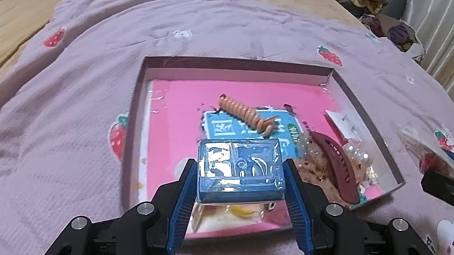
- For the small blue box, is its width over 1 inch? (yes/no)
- Yes
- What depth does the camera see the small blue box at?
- About 4.1 inches
